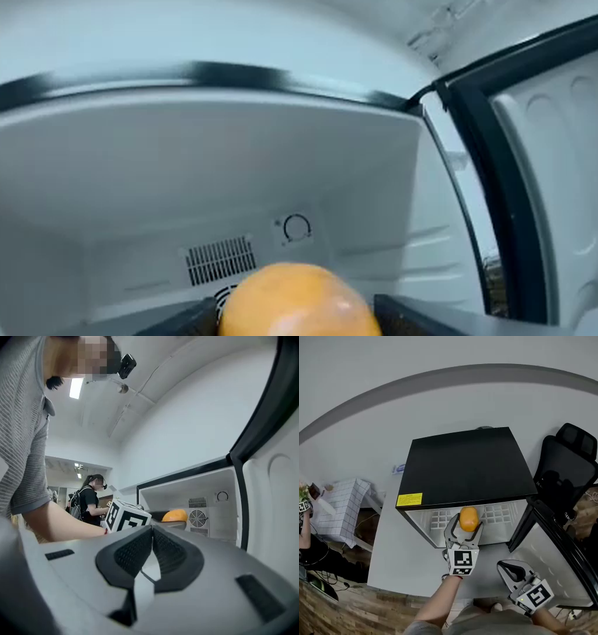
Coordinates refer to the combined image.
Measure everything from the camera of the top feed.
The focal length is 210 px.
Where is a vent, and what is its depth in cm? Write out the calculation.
Pixel: (220, 259)
Opposite edges: (188, 268), (252, 252)
Span in the image = √((252 − 188)² + (268 − 252)²) = 66 px
Actual span ≈ 8.7 cm
Depth = focal length × actual span ÷ span in the image = 210 × 8.7 ÷ 66 = 27.7 cm
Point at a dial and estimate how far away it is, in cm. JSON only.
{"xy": [293, 228], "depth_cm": 32.6}
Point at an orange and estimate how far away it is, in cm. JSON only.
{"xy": [302, 332], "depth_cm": 6.2}
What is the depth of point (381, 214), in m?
0.249
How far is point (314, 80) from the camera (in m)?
0.135
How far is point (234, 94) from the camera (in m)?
0.102
